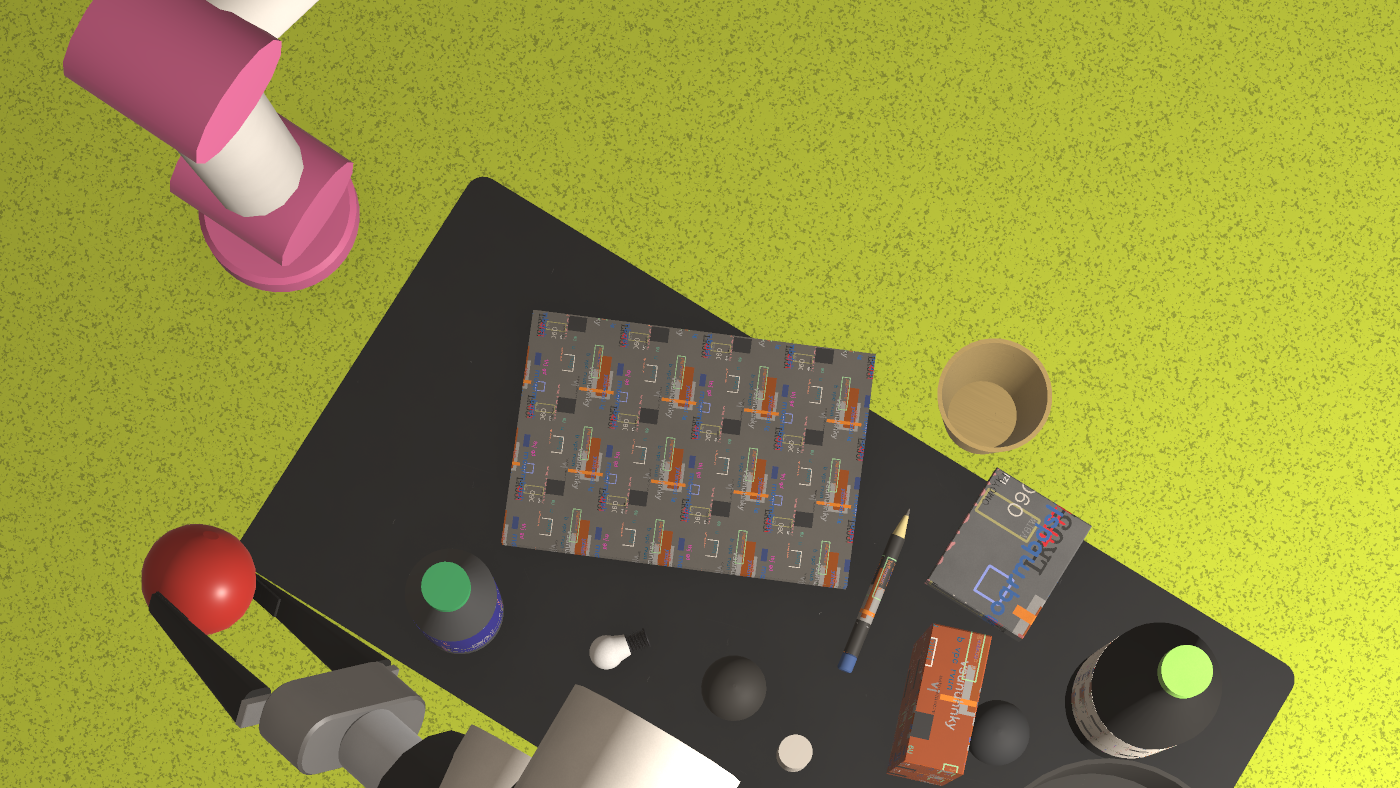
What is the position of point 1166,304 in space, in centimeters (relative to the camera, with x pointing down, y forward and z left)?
(-6.0, 247.6, -31.4)

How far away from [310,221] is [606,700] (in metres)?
0.49

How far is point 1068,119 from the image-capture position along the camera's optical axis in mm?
2494

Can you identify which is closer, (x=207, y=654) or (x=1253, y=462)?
(x=207, y=654)

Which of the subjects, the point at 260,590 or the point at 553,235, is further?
the point at 553,235

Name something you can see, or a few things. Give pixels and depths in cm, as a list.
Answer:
- ball [733, 688]: 238.9 cm
- book [689, 449]: 244.1 cm

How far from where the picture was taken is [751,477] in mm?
2439

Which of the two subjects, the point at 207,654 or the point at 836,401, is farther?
the point at 836,401

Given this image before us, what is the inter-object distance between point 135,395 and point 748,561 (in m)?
0.42

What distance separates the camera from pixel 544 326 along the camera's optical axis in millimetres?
2452

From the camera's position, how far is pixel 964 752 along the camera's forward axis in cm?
225.7

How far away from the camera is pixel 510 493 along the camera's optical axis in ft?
7.99

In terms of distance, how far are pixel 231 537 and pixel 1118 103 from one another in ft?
2.25

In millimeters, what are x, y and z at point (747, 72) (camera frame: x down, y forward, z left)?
(-218, 2496, -32)

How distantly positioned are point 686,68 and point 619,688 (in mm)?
422

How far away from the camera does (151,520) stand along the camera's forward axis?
2.45 meters

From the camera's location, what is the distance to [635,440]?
244.1cm

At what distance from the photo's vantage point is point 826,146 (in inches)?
97.99
